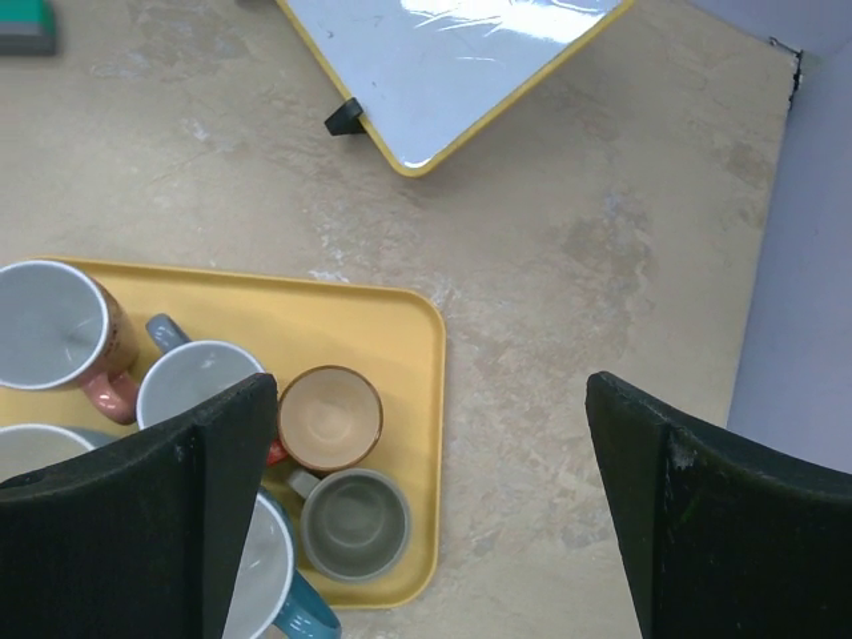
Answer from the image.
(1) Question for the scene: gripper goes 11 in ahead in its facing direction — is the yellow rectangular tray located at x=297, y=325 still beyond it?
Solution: no
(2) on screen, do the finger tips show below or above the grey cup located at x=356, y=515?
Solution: above
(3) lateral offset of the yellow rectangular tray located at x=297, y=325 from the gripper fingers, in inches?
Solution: left 3.9 in
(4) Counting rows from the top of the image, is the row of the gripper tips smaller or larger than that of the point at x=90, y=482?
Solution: smaller
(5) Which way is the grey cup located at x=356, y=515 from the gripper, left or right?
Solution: left
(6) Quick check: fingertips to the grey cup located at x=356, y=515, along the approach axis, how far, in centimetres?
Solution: about 4.2 cm
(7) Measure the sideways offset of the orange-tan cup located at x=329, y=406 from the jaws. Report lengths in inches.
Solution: left 2.8 in
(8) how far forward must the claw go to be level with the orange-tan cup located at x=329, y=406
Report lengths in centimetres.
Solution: about 9.9 cm
